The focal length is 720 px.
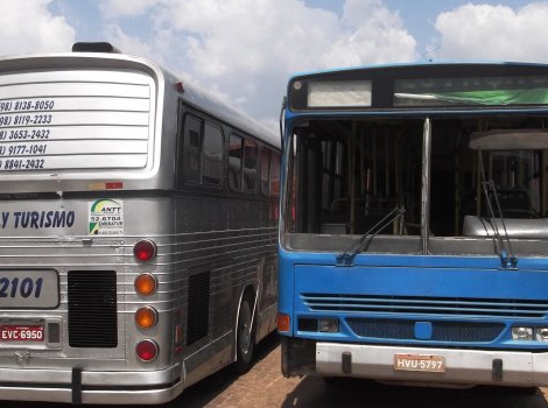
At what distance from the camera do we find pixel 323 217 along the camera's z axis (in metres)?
6.65

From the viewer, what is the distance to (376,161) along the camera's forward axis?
6.78 metres

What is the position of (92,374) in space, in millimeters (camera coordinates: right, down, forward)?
(-1510, 1423, 5903)

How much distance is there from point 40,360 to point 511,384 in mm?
3871

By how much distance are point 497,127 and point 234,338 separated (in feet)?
12.1

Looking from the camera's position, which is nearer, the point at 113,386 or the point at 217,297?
the point at 113,386

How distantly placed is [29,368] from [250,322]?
11.3ft

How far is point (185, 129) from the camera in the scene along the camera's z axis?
664cm

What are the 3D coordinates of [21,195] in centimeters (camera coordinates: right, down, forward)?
(-215, -8, 607)

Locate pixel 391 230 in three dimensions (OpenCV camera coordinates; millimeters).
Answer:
(1002, 226, 6236)

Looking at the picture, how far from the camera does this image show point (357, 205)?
6.76 m

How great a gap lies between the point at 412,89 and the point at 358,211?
3.99ft

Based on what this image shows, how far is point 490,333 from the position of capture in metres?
5.83

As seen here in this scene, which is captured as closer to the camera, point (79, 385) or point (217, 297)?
point (79, 385)

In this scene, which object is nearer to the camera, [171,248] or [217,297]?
[171,248]

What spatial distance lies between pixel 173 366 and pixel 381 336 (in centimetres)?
178

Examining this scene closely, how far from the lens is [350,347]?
19.7 feet

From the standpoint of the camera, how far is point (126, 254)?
592 centimetres

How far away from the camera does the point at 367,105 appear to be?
20.6ft

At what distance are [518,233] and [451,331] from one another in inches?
37.9

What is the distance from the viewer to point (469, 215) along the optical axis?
6.36 metres
